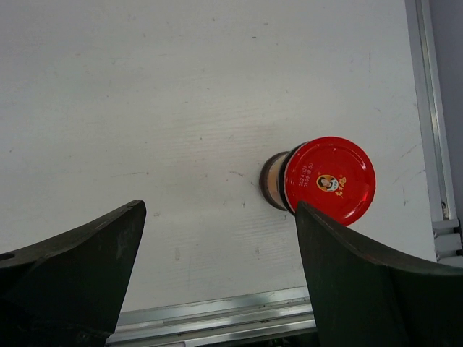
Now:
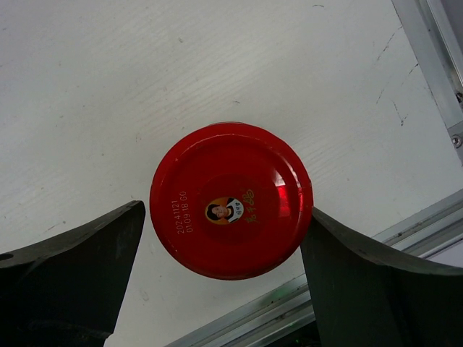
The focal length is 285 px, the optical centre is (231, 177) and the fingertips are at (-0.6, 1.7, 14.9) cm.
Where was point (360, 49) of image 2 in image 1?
[393, 146]
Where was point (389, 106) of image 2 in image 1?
[399, 189]
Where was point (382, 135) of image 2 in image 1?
[389, 206]
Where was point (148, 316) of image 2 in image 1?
[171, 274]
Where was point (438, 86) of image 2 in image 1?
[433, 191]
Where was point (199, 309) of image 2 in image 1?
[212, 284]
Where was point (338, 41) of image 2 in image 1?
[382, 135]
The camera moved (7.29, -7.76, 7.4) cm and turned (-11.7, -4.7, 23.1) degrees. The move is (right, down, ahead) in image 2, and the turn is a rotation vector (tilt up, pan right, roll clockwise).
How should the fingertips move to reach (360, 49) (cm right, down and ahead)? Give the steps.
In image 1: (393, 146)
Lens distortion: small
With the camera's turn undone = (393, 146) rotated by (11.7, 4.7, -23.1) degrees = (397, 8)
Disparity in y = 8 - 49 = -41 px
Pixels from centre = 8 - 177 = -169 px
Depth = (focal length * move down - pixels from centre * move ahead) / disparity = (285 * (-7.76) - (-169) * 7.4) / (-41) = (-2211.6 - (-1250.6)) / (-41) = -961 / (-41) = 23.4 cm
Right of the camera ~ 10.7 cm
Down from the camera ~ -10.7 cm
Offset = (right, down, depth) - fingertips = (10.7, -10.7, 23.4) - (-0.6, 1.7, 14.9) = (11.3, -12.4, 8.5) cm
Between the fingers? no
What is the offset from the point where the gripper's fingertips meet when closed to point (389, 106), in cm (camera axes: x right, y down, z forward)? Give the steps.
In image 1: (399, 189)
Lens distortion: small
With the camera's turn undone = (399, 189) rotated by (11.7, 4.7, -23.1) degrees = (417, 52)
Disparity in y = 52 - 106 = -54 px
Pixels from centre = 52 - 177 = -125 px
Depth = (focal length * move down - pixels from centre * move ahead) / disparity = (285 * (-7.76) - (-125) * 7.4) / (-54) = (-2211.6 - (-925)) / (-54) = -1286.6 / (-54) = 23.8 cm
Right of the camera ~ 13.4 cm
Down from the camera ~ -6.0 cm
Offset = (right, down, depth) - fingertips = (13.4, -6.0, 23.8) - (-0.6, 1.7, 14.9) = (14.0, -7.7, 8.9) cm
Between the fingers? no
